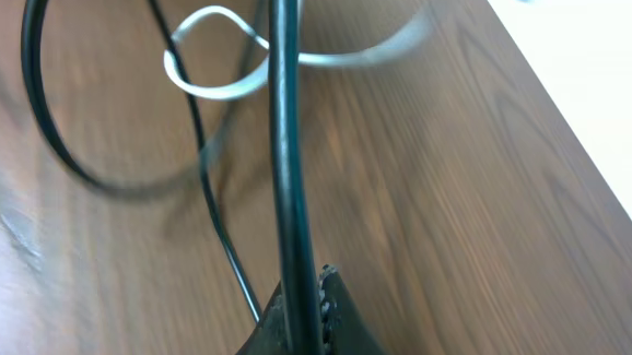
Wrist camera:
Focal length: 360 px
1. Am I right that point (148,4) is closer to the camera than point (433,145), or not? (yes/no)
yes
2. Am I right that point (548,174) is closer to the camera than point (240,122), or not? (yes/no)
no
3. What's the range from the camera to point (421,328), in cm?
~23.0 centimeters
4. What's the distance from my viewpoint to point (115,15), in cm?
~22.7 centimeters
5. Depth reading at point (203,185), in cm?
~20.6 centimeters
